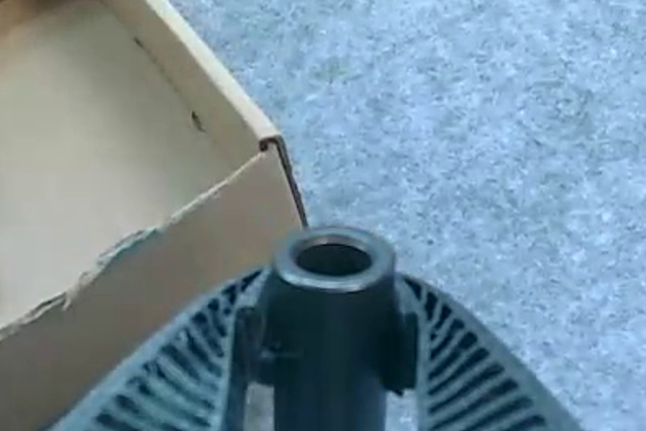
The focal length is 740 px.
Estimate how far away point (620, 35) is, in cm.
23.6
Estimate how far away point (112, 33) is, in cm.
25.2
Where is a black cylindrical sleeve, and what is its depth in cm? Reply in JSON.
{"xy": [328, 389], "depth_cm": 11.8}
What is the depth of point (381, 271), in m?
0.12
